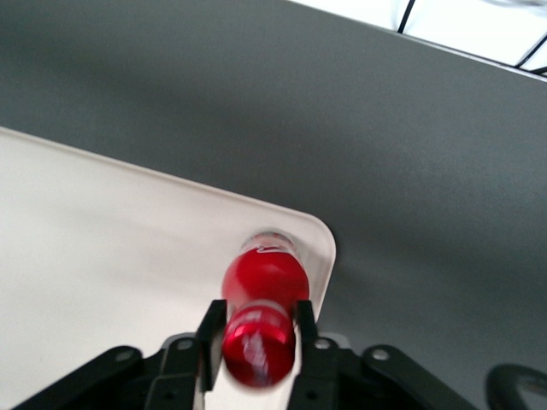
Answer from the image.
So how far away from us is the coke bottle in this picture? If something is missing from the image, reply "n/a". Looks like 12.4 centimetres.
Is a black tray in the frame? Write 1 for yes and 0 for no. 0
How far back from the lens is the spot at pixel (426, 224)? Maybe 30.5 centimetres.
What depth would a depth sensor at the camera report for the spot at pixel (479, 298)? About 30.6 centimetres.
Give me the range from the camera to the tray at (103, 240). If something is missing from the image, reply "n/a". Looks like 30.8 centimetres.
